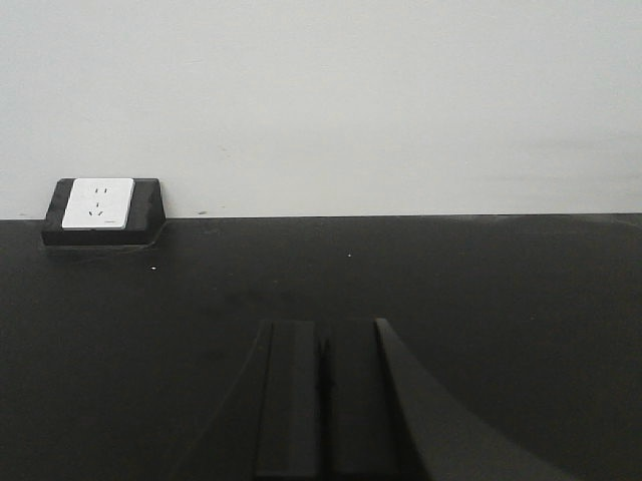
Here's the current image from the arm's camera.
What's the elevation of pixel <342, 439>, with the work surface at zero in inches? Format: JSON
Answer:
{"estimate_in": 10.7}
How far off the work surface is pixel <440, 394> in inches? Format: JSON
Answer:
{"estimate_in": 10.8}
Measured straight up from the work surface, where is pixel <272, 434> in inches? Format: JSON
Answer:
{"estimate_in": 10.9}
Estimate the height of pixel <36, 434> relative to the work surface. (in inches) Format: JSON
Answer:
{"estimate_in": 0.0}
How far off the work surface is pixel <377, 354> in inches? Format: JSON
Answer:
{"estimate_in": 10.6}
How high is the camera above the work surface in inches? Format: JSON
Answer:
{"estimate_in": 13.4}
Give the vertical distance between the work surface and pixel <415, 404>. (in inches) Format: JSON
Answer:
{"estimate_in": 10.9}
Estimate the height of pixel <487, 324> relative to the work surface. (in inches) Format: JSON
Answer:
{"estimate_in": 0.0}
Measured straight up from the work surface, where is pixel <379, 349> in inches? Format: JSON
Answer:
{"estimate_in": 10.6}
